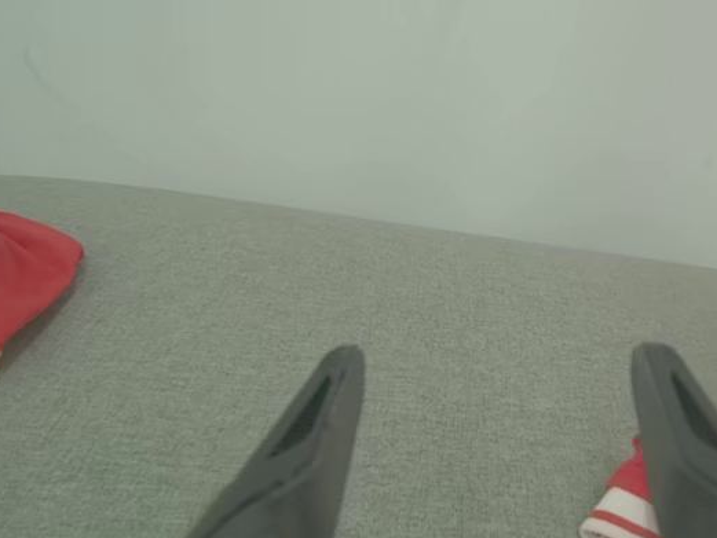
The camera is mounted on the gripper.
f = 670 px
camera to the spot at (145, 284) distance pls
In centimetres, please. 33.4
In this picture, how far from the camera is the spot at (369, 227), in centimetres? 42.9
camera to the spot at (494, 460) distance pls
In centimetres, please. 23.3
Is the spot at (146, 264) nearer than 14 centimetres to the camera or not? nope
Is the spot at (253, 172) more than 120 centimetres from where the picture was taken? nope
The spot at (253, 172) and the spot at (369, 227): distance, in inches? 8.0
